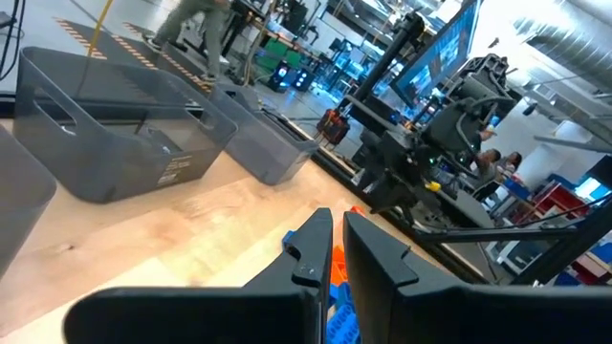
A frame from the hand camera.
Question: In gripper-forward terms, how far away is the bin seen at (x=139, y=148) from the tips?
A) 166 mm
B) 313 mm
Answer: A)

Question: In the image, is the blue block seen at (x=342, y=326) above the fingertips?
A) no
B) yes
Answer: A)

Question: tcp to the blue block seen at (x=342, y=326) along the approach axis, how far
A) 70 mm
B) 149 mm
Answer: B)

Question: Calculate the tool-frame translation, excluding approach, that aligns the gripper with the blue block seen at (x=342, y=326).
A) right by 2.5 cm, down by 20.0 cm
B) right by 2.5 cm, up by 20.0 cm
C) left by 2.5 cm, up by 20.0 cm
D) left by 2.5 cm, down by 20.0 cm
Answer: A)

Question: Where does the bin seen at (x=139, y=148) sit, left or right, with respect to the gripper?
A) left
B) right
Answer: A)

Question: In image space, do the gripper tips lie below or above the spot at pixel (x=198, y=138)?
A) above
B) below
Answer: B)

